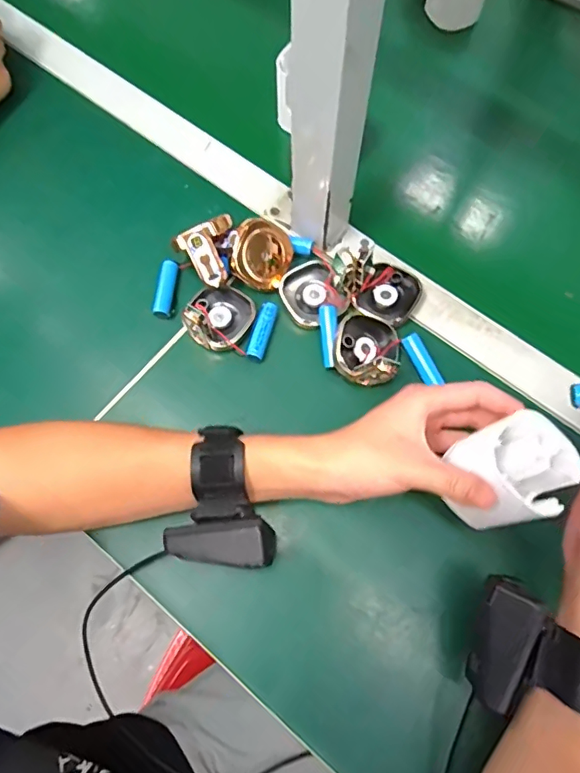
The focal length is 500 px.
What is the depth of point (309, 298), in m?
0.41
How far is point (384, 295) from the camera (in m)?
0.41
